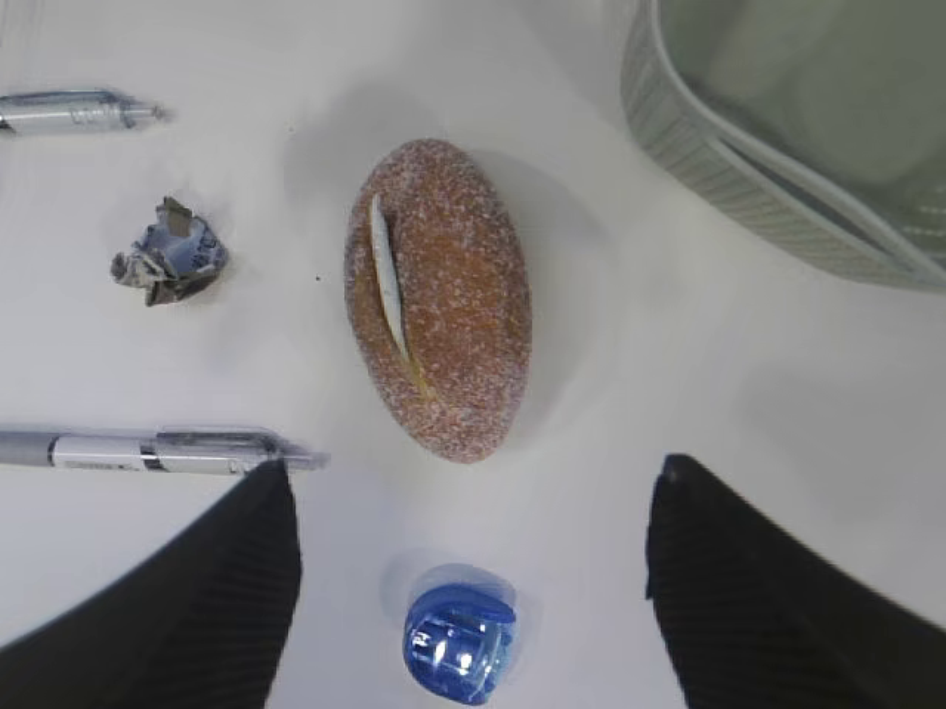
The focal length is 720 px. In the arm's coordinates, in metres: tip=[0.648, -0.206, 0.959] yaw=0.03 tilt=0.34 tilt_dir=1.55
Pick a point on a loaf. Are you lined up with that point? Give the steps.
Loaf: pixel (454, 392)
Spot straight below the gripper: (455, 371)
Gap right in the image ≈ 0.000 m
Gap up in the image ≈ -0.008 m
Image right, in the arm's axes = (cos(yaw), sin(yaw)) = (cos(0.03), sin(0.03)) = (1.000, 0.030)
Image up, in the arm's axes = (-sin(yaw), cos(yaw)) = (-0.030, 1.000)
Move = gap right × image right + gap up × image up = 0.000 × (1.000, 0.030) + (-0.008) × (-0.030, 1.000) = (0.000, -0.008) m
Target = tip + move = (0.648, -0.206) + (0.000, -0.008) = (0.648, -0.214) m
Distance to move = √(0.000² + (-0.008)²) = 0.008 m
Lined up (within 0.02 m)? 0.008 < 0.02, so yes
